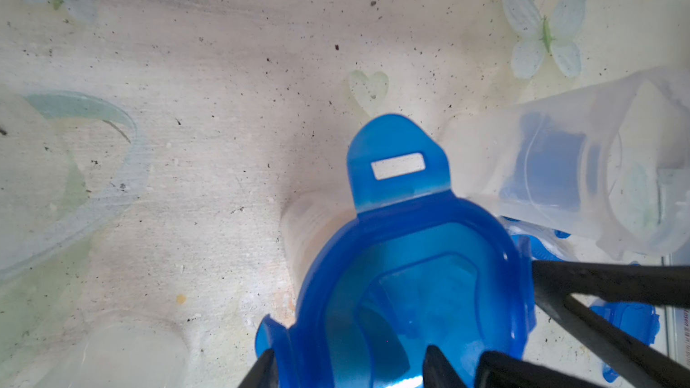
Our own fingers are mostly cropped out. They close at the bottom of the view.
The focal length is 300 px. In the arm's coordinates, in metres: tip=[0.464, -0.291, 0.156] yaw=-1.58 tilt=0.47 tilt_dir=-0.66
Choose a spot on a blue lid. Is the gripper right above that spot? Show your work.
Blue lid: at (418, 276)
Spot straight below the gripper: (353, 364)
Error right in the picture ≈ 0.023 m
Error up in the picture ≈ 0.024 m
Picture right, in the arm's axes = (cos(yaw), sin(yaw)) = (cos(-1.58), sin(-1.58)) = (-0.009, -1.000)
Picture up, in the arm's axes = (-sin(yaw), cos(yaw)) = (1.000, -0.009)
Move = error right × picture right + error up × picture up = 0.023 × (-0.009, -1.000) + 0.024 × (1.000, -0.009) = (0.024, -0.023) m
New position = tip + move = (0.464, -0.291) + (0.024, -0.023) = (0.488, -0.314) m
Distance to move = √(0.024² + (-0.023)²) = 0.033 m
Lined up (within 0.02 m)? 0.033 ≥ 0.02, so no
